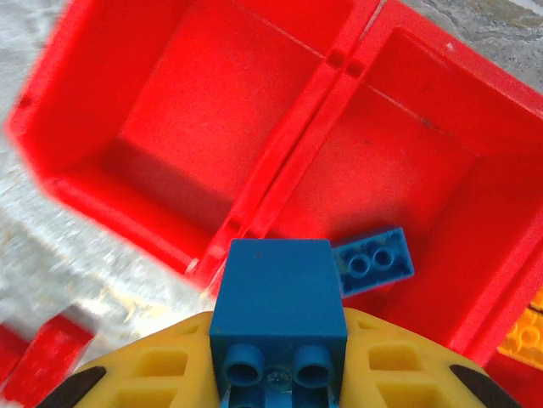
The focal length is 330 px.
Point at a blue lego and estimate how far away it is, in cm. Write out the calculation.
Location: (374, 261)
Endpoints: (365, 238), (379, 284)
Apparent size = √((379 - 365)² + (284 - 238)²) = 48 px
Physical size ≈ 3.1 cm
Distance from the camera = focal length × physical size / apparent size = 330 × 3.1 / 48 = 21.3 cm
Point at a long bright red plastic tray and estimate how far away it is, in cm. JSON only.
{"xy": [197, 125], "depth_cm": 22.6}
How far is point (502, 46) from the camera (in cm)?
21.9
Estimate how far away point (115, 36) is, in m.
0.178
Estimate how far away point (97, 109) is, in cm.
20.0
